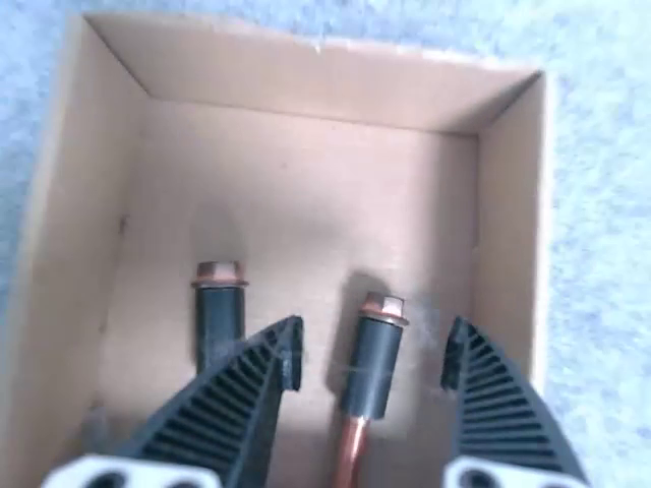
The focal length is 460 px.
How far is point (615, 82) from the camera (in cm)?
21.2
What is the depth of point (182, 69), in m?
0.17
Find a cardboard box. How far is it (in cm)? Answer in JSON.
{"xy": [305, 76], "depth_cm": 16.6}
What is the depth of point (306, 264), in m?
0.19
